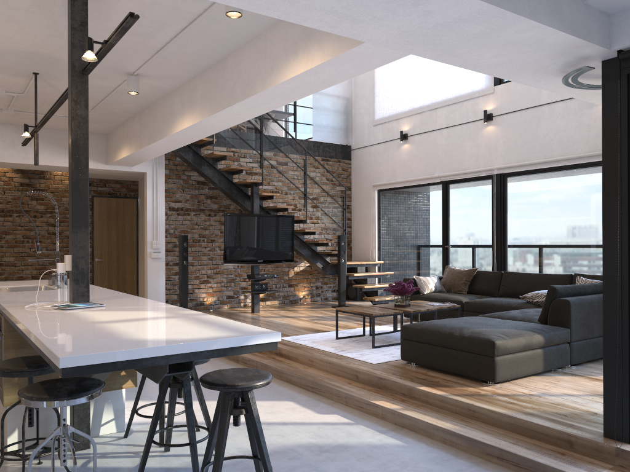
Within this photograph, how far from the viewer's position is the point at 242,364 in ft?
18.7

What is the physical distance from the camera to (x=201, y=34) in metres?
4.15

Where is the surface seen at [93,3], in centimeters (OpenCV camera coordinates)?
(-147, -160, 362)

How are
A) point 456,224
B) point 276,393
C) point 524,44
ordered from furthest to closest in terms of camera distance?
point 456,224, point 276,393, point 524,44

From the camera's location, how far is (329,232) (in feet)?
33.4

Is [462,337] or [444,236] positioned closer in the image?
[462,337]

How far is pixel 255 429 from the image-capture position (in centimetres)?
258

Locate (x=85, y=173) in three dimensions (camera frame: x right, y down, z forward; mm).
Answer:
(-1414, -441, 3366)

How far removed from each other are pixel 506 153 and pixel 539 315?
137 inches

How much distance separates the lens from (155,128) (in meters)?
6.16

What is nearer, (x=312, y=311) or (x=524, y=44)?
(x=524, y=44)

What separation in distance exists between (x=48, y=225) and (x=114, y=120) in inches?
119

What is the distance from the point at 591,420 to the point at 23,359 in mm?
3274

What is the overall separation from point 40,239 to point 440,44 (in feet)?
26.9

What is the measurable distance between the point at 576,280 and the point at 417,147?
3823 mm

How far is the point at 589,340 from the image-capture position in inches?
187

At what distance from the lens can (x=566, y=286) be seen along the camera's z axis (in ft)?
15.7

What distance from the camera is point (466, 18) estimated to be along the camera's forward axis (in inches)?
94.6

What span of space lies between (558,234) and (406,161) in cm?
300

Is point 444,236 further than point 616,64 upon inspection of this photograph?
Yes

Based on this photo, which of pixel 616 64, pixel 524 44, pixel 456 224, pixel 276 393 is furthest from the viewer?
pixel 456 224

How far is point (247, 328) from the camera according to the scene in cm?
230

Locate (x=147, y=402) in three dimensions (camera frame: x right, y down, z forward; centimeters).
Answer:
(-134, 127, 435)
